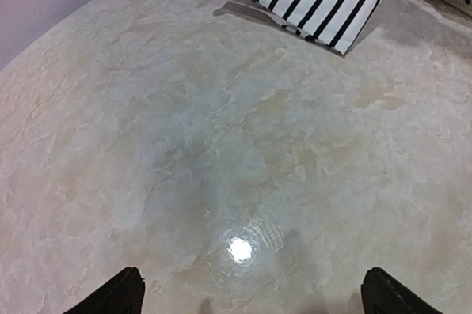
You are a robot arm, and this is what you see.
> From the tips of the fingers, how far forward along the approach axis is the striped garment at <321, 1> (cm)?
approximately 21.7 centimeters
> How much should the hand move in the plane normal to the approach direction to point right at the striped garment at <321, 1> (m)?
right: 0.069 meters; up: 0.121 meters
